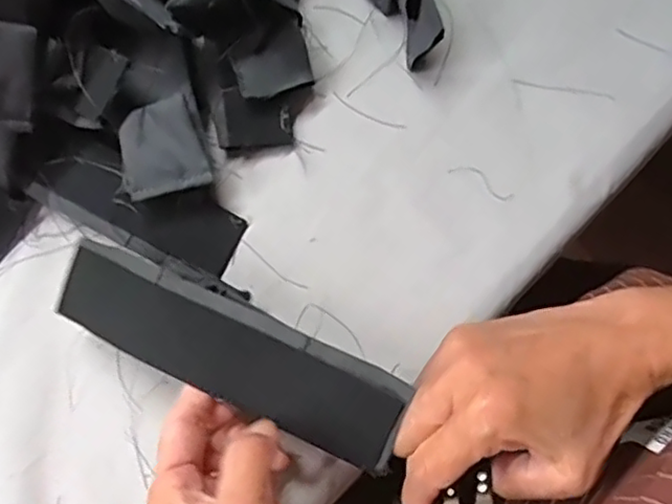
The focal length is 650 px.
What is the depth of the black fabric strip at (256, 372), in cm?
31.3
